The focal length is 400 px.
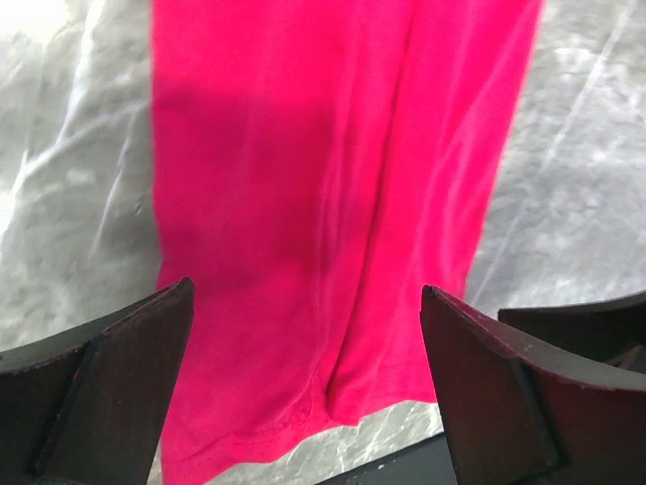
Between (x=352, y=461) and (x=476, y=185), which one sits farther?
(x=352, y=461)

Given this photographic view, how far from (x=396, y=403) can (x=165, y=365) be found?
0.215m

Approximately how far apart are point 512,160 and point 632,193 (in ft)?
0.662

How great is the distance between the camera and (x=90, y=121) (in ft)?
0.468

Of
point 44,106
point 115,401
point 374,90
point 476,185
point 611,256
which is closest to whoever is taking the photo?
point 115,401

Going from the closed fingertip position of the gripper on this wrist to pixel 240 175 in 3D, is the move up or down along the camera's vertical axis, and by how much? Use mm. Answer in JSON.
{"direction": "up", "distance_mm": 48}

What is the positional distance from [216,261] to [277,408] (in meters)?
0.101

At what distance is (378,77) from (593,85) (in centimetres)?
20.8

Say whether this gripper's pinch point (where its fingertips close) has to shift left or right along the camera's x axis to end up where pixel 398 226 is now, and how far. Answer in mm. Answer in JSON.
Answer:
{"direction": "right", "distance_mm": 50}

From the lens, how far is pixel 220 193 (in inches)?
6.78

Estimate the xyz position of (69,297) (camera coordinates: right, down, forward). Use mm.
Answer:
(-103, 21, 159)

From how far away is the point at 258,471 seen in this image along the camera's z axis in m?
0.248

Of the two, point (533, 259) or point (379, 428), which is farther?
point (533, 259)

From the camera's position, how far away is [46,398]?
71mm

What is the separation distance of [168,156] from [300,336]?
0.382 feet

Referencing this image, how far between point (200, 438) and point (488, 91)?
24.6 cm

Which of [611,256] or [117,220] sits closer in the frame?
[117,220]

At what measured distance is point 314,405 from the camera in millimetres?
241

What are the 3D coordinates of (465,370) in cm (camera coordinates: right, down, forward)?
(3.7, 3.2, 10.2)

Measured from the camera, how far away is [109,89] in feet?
0.467

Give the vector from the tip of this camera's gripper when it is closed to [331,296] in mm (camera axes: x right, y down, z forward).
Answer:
(11, 11, 69)

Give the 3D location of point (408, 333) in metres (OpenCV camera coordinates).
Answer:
(0.058, 0.060, 0.266)

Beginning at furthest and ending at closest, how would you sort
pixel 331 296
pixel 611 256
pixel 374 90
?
1. pixel 611 256
2. pixel 331 296
3. pixel 374 90

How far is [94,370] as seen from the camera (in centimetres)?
8.5

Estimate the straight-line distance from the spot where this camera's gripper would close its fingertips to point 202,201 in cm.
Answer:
6.2

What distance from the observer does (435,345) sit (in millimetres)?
129

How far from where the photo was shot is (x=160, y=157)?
0.158 metres
